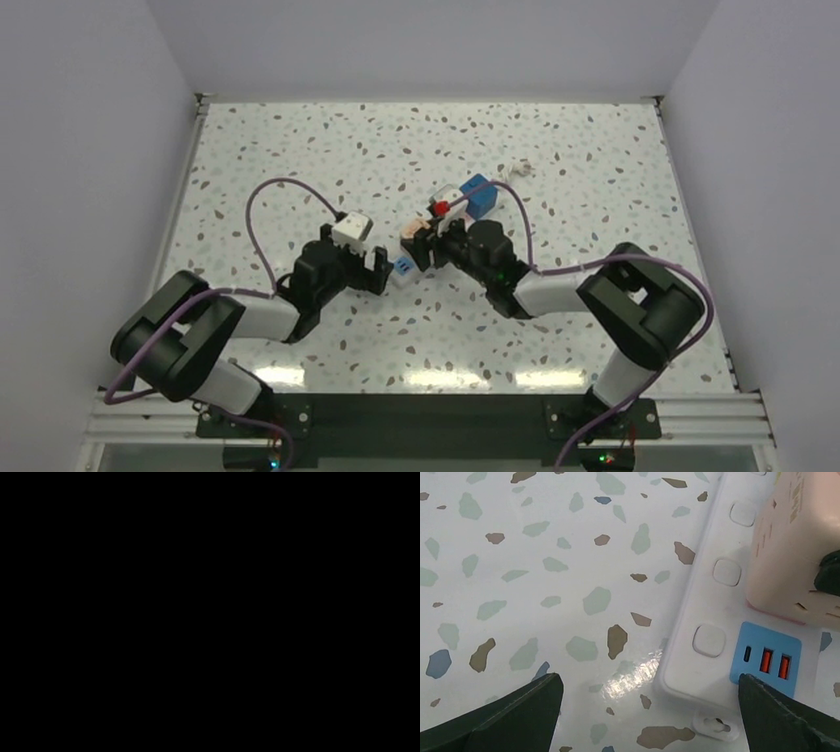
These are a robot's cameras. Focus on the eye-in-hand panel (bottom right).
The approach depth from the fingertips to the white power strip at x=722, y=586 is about 4.9 cm.
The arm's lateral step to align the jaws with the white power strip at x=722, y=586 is 3.9 cm right.
